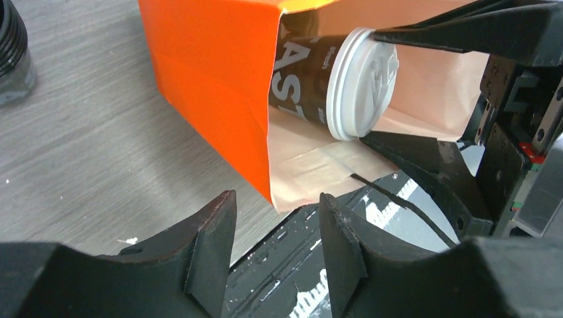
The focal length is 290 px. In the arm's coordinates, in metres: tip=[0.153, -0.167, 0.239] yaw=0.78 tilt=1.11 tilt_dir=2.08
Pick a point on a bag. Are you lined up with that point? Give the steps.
Bag: pixel (212, 36)
Going straight down, the gripper lands at: (189, 202)
Gap right in the picture ≈ -0.034 m, after correcting for the viewing angle (in raw pixels, the point is right of the landing spot)
Gap up in the picture ≈ 0.090 m
Picture right, in the arm's axes = (cos(yaw), sin(yaw)) = (cos(0.78), sin(0.78)) = (0.711, 0.703)
Picture up, in the arm's axes = (-sin(yaw), cos(yaw)) = (-0.703, 0.711)
Move = gap right × picture right + gap up × picture up = -0.034 × (0.711, 0.703) + 0.090 × (-0.703, 0.711) = (-0.087, 0.040) m
New position = tip + move = (0.153, -0.167) + (-0.087, 0.040) = (0.066, -0.127) m
Distance to move = √((-0.087)² + 0.040²) = 0.096 m
Lined up (within 0.02 m)? 0.096 ≥ 0.02, so no
